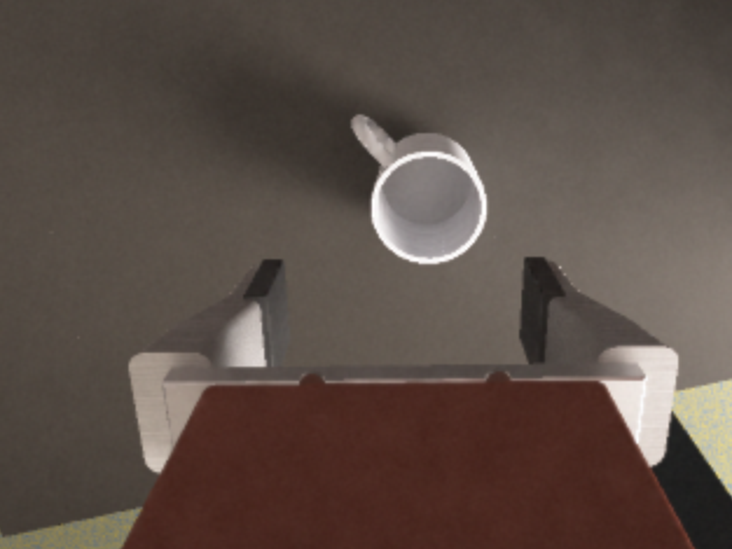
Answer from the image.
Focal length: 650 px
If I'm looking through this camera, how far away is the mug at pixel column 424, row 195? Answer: 49 cm.
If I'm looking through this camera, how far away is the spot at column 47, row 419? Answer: 59 cm.
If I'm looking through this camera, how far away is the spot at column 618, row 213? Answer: 49 cm.
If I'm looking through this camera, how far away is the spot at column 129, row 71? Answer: 48 cm.
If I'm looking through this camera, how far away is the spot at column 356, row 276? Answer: 53 cm.
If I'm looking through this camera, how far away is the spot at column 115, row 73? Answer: 48 cm.
